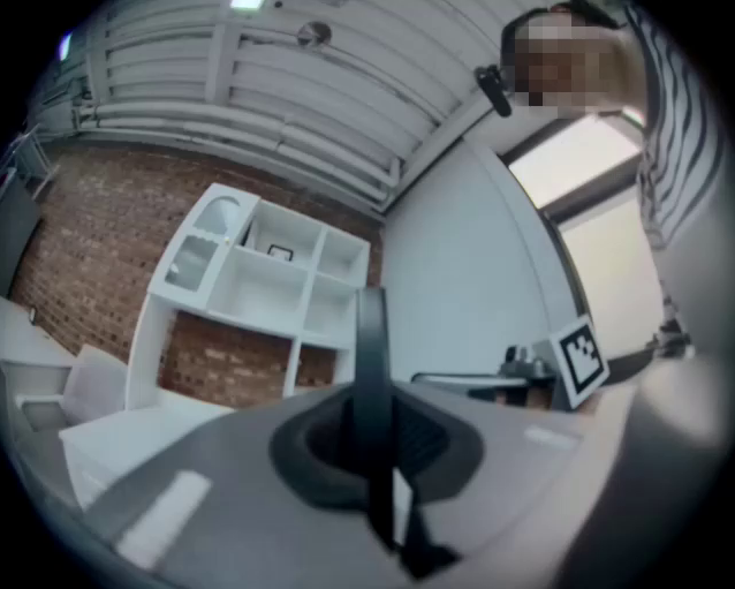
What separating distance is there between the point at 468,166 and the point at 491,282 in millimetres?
864

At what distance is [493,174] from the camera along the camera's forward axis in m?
0.726

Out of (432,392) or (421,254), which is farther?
(421,254)

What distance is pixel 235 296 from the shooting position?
82.0 centimetres

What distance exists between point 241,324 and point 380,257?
121.1 centimetres

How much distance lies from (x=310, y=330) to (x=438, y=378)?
931 mm

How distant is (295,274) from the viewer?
880 millimetres

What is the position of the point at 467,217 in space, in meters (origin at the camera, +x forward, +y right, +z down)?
(0.863, 0.569, -0.442)

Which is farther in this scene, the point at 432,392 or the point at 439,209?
the point at 439,209

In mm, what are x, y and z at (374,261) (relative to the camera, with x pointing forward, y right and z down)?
(1500, 66, -294)

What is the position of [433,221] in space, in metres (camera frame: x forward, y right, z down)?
(1.101, 0.456, -0.502)

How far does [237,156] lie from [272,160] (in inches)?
13.69

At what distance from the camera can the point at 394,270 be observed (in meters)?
1.353

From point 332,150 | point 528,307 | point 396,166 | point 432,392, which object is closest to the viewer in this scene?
point 432,392

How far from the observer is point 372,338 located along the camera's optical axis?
94 millimetres

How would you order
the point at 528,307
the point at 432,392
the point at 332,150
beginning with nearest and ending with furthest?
the point at 432,392, the point at 528,307, the point at 332,150

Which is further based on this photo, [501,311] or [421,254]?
[421,254]

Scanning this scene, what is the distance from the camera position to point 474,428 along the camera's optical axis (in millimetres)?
45

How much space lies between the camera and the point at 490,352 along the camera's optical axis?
23.38 inches

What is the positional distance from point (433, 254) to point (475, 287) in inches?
14.91

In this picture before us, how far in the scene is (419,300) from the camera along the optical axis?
3.360 feet

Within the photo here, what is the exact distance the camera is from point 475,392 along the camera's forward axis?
0.119 m

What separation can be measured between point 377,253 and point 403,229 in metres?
0.314
